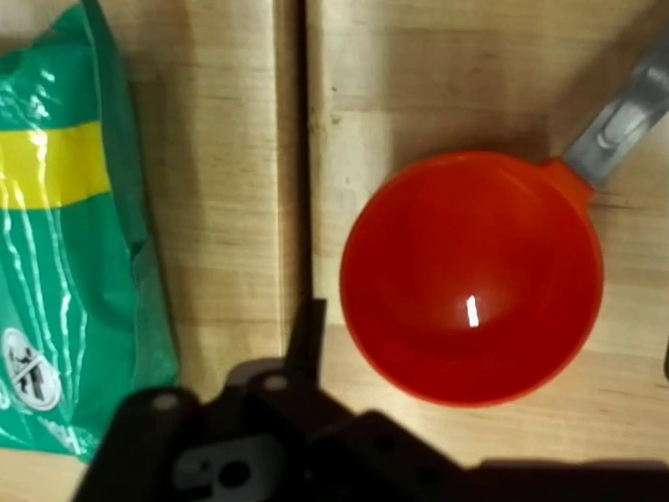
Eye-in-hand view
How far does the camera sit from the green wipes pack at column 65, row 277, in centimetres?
20.2 cm

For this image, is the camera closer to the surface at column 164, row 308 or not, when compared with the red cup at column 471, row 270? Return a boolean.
false

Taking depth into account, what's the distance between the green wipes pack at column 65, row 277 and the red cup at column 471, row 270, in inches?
5.0 in

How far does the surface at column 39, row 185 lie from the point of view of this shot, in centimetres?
18.6 cm

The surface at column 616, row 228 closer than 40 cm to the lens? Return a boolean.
true

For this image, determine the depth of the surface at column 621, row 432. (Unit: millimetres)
223 mm

